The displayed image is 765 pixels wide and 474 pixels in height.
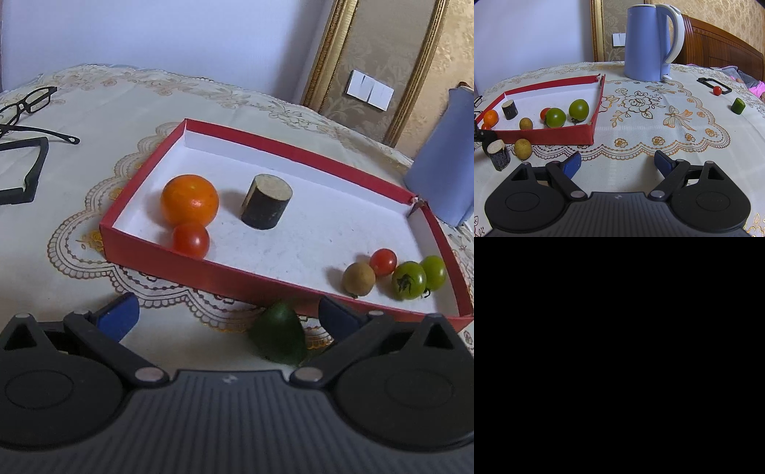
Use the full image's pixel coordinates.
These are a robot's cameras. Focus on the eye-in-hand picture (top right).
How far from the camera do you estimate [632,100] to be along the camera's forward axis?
27.3 centimetres

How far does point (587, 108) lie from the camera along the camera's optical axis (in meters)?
0.21

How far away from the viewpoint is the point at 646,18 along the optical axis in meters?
0.27

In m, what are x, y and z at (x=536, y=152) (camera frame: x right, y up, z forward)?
(-0.119, -0.044, 0.167)

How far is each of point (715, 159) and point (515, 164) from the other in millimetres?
280

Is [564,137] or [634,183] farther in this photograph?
[564,137]

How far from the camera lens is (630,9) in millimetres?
282

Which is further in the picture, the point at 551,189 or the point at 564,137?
the point at 564,137

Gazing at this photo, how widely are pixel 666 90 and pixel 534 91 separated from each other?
1.134 feet

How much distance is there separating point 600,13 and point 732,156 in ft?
2.98

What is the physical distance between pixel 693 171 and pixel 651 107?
179mm

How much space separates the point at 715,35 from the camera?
763 mm

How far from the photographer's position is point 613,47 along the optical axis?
2.595 feet

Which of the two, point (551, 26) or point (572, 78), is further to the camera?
point (551, 26)

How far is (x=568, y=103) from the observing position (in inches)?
10.61

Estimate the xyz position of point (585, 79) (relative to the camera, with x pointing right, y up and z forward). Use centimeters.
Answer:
(-7.7, 10.0, 30.8)

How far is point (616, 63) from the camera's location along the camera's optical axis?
55.7 centimetres

